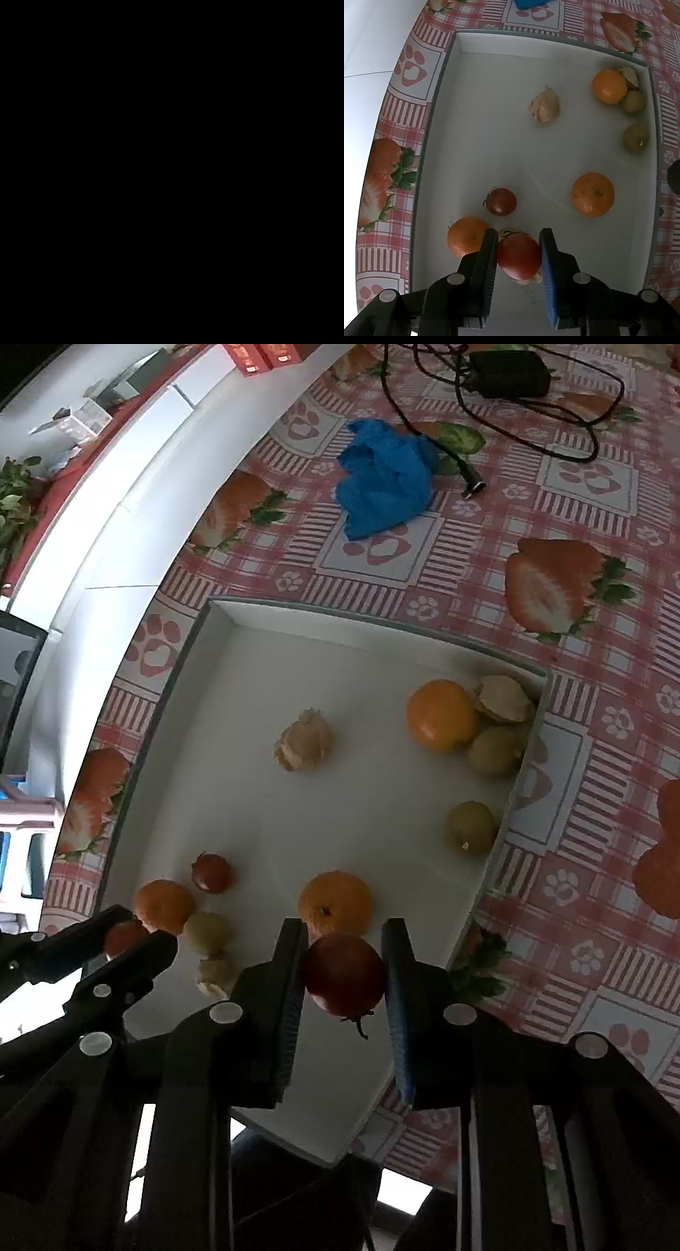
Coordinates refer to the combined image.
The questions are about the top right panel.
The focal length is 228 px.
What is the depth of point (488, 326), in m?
0.181
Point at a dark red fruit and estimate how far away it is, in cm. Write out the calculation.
Pixel: (501, 201)
Endpoints: (487, 193), (514, 210)
Apparent span = sqrt((514 - 487)**2 + (210 - 193)**2) = 32 px
True span ~ 2.6 cm
Distance from the camera = focal length * true span / apparent span = 228 * 2.6 / 32 = 18.5 cm
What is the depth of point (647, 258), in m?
0.175
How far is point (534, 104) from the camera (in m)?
0.188
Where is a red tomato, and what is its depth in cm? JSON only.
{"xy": [518, 256], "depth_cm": 10.7}
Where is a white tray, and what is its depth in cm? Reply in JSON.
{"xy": [446, 105], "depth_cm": 19.8}
